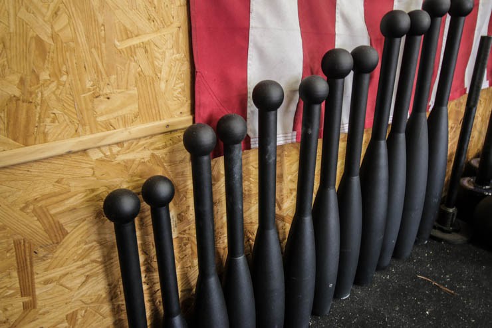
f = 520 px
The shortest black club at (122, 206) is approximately 6 cm in width.
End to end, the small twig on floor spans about 10 cm.
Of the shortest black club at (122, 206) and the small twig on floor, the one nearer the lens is the shortest black club.
